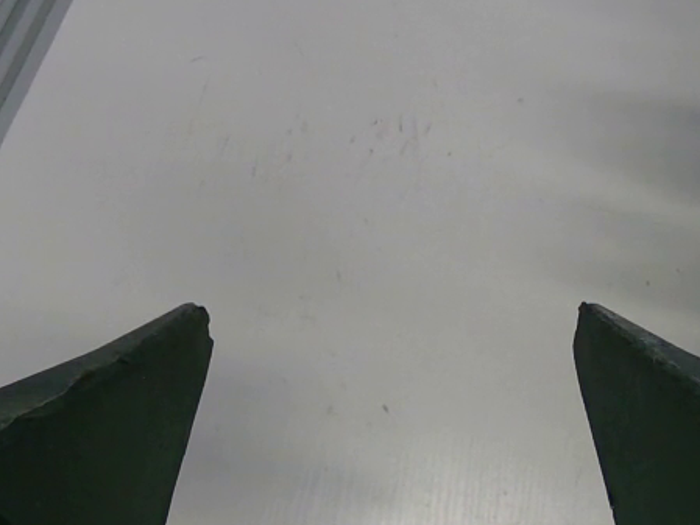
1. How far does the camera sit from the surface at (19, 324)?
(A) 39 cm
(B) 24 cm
(A) 39 cm
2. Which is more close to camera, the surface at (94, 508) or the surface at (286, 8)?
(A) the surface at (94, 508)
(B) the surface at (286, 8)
(A) the surface at (94, 508)
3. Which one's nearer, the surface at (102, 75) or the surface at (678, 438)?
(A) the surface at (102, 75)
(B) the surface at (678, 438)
(B) the surface at (678, 438)
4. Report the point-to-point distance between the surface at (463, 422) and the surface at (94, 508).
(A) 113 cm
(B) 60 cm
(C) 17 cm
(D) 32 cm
(D) 32 cm
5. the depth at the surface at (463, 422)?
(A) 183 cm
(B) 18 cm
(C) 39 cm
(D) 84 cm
(C) 39 cm
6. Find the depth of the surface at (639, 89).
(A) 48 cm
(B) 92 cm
(A) 48 cm
